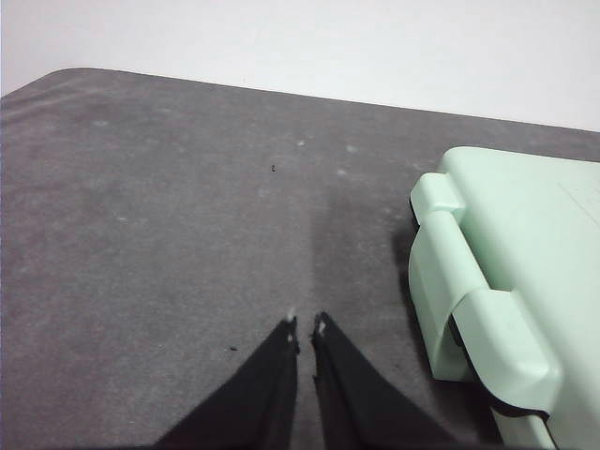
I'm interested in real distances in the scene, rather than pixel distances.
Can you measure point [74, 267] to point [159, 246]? Roughly 5.9 centimeters in a straight line.
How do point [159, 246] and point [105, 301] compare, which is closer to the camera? The nearer one is point [105, 301].
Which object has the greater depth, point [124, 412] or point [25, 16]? Point [25, 16], by depth.
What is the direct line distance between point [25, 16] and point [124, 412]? That's roughly 66.6 centimeters.
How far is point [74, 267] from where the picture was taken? About 30.0 centimeters from the camera.
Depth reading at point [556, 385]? It's roughly 16.7 centimeters from the lens.
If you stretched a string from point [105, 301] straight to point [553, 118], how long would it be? About 73.3 centimeters.
